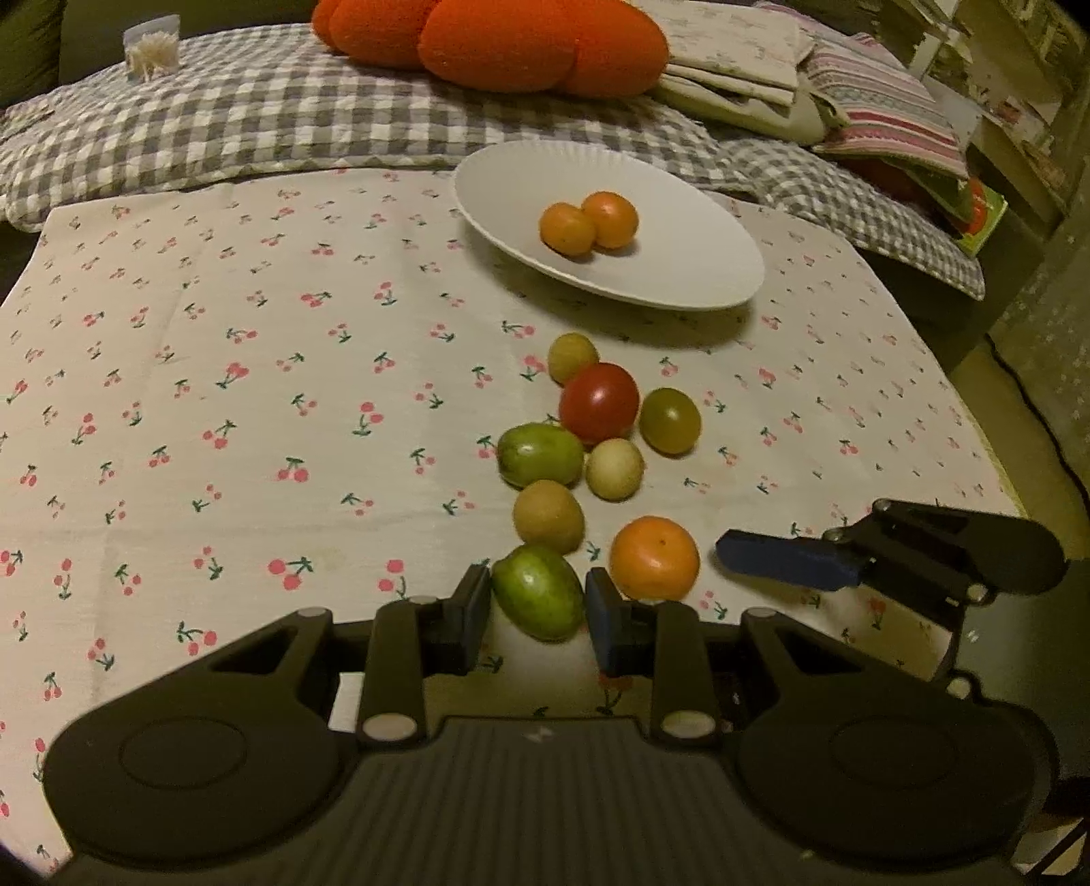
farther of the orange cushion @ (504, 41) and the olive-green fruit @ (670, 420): The orange cushion.
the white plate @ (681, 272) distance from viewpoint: 32.2 cm.
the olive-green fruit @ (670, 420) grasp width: 3.2 cm.
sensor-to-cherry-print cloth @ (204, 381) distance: 20.9 cm.
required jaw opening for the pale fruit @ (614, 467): 2.6 cm.
